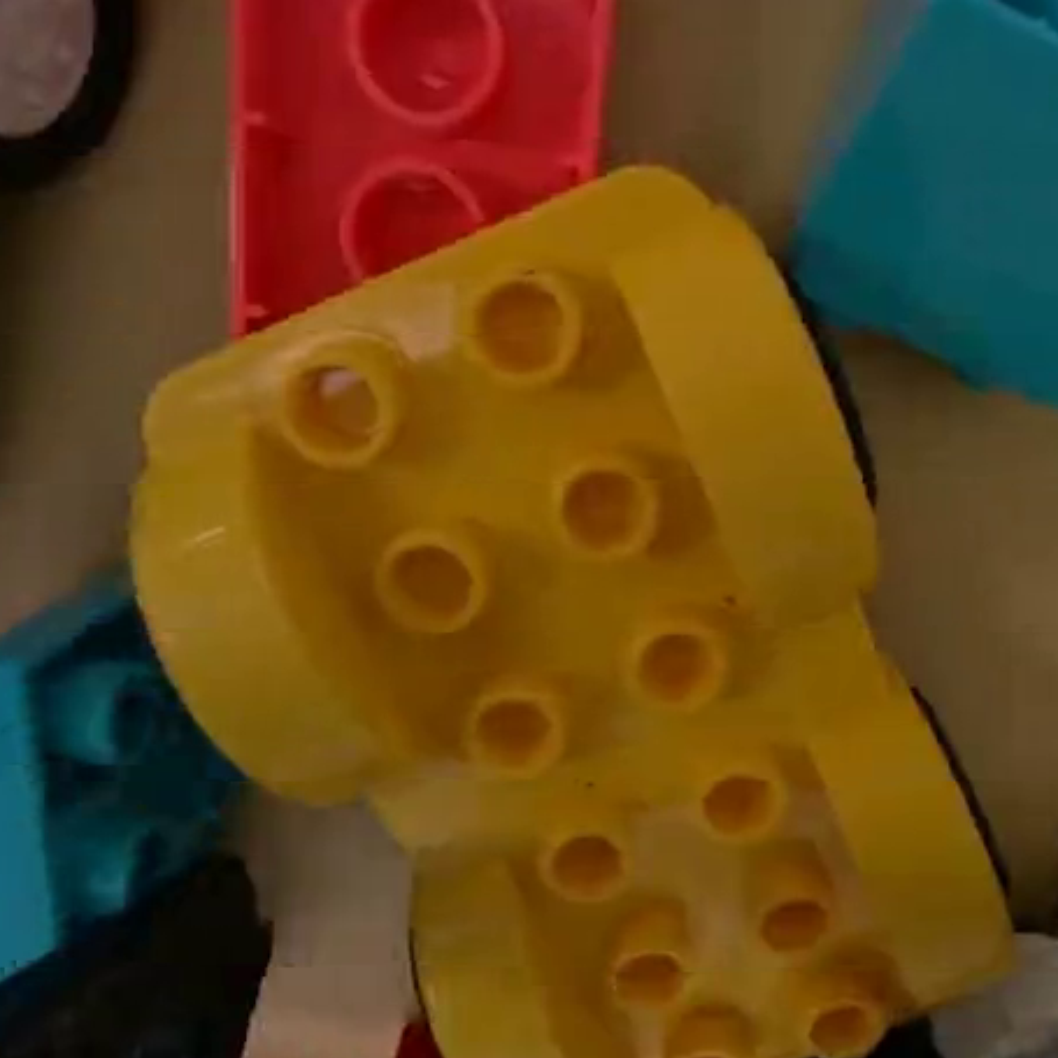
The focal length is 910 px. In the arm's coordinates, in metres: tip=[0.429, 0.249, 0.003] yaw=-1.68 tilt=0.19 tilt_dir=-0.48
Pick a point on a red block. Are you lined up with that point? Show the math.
Red block: pixel (419, 119)
Going straight down, the gripper lands at: (664, 896)
Gap right in the picture ~ -0.020 m
Gap up in the picture ~ 0.076 m
Picture right, in the arm's axes = (cos(yaw), sin(yaw)) = (cos(-1.68), sin(-1.68)) = (-0.109, -0.994)
Picture up, in the arm's axes = (-sin(yaw), cos(yaw)) = (0.994, -0.109)
Move = gap right * picture right + gap up * picture up = -0.020 * (-0.109, -0.994) + 0.076 * (0.994, -0.109) = (0.078, 0.012) m
Goal = tip + move = (0.429, 0.249) + (0.078, 0.012) = (0.507, 0.261) m
Distance to move = sqrt(0.078**2 + 0.012**2) = 0.079 m
Lined up (within 0.02 m)? 0.079 >= 0.02, so no
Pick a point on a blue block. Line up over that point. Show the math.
Blue block: pixel (1047, 196)
Going straight down, the gripper lands at: (664, 896)
Gap right in the picture ~ 0.034 m
Gap up in the picture ~ 0.068 m
Picture right, in the arm's axes = (cos(yaw), sin(yaw)) = (cos(-1.68), sin(-1.68)) = (-0.109, -0.994)
Picture up, in the arm's axes = (-sin(yaw), cos(yaw)) = (0.994, -0.109)
Move = gap right * picture right + gap up * picture up = 0.034 * (-0.109, -0.994) + 0.068 * (0.994, -0.109) = (0.064, -0.041) m
Goal = tip + move = (0.429, 0.249) + (0.064, -0.041) = (0.493, 0.208) m
Distance to move = sqrt(0.064**2 + (-0.041)**2) = 0.076 m
Lined up already (within 0.02 m)? 0.076 >= 0.02, so no
